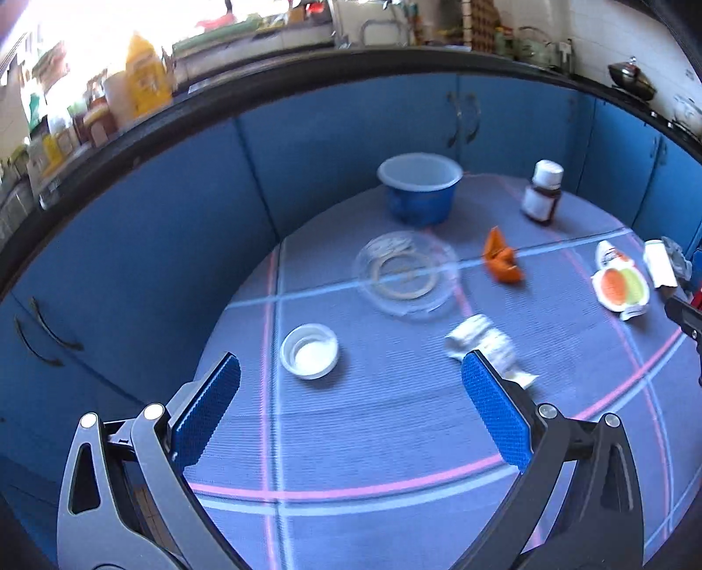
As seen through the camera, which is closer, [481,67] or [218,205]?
[218,205]

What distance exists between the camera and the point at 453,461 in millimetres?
129

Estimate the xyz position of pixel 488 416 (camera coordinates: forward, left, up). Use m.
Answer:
(0.081, -0.051, -0.050)

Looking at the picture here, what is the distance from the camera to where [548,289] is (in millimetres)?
197

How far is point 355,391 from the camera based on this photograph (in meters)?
0.17

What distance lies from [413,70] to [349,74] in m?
0.11

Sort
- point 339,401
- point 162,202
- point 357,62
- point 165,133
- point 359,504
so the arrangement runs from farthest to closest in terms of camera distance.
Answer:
1. point 357,62
2. point 162,202
3. point 165,133
4. point 339,401
5. point 359,504

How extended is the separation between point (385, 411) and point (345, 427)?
2.8cm

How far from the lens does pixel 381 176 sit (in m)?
0.25

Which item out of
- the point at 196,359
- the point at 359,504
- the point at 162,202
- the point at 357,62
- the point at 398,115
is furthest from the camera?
the point at 196,359

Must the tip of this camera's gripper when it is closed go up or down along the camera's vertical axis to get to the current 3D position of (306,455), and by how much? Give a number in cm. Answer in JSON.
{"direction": "down", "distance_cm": 7.5}

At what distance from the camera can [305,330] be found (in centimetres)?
19.8

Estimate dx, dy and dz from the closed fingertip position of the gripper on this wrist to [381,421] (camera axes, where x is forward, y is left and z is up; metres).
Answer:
(0.024, -0.020, -0.054)

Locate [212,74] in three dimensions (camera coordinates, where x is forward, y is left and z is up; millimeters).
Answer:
(506, 380, 570)

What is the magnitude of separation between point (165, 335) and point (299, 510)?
1.019 feet

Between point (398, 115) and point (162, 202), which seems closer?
point (162, 202)

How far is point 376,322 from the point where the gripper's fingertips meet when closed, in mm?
78

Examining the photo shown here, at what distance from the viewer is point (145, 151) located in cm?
18.9

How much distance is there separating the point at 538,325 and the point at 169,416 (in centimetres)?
23.8

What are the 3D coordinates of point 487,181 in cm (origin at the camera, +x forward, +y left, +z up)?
(32.4, -19.1, 14.0)

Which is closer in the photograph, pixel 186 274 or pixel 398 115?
pixel 186 274

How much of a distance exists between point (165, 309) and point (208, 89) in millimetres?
272

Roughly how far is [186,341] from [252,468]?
276mm

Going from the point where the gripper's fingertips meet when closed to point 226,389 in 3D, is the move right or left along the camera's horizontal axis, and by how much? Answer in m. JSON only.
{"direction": "left", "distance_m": 0.049}

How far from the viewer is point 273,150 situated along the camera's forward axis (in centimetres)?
27.6

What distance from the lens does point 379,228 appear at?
281 millimetres

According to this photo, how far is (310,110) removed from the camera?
0.27 metres
